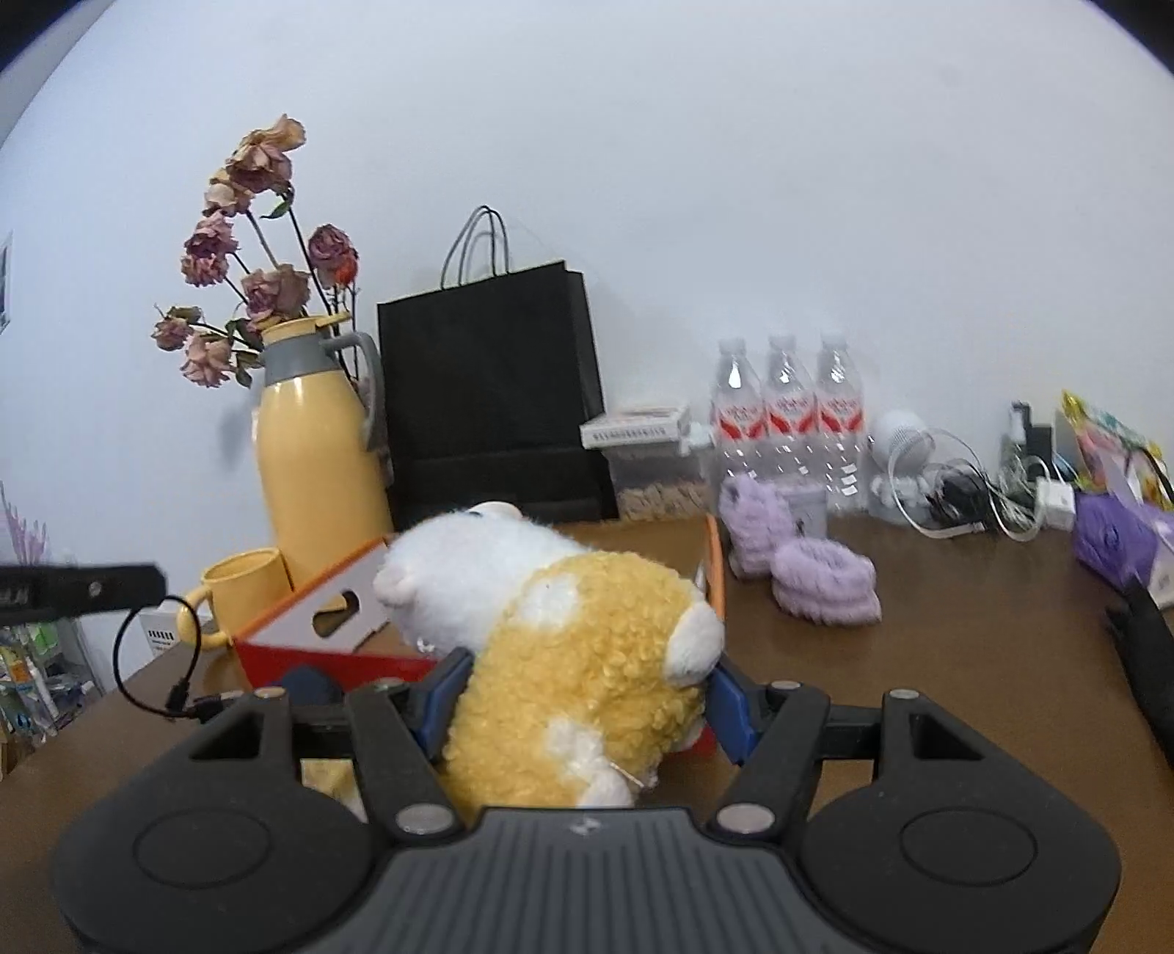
Hooking the yellow mug and towing it rightward across the picture would take it which way, toward the centre or away from the centre? -> Toward the centre
If the arms must not cross, with one working from the image's left and the other from its right, which object goes to the right arm, the yellow mug or the white-and-yellow plush toy? -> The white-and-yellow plush toy
Subtracting the camera distance of the yellow mug from that of the white-and-yellow plush toy, is the result positive or negative? -> Negative
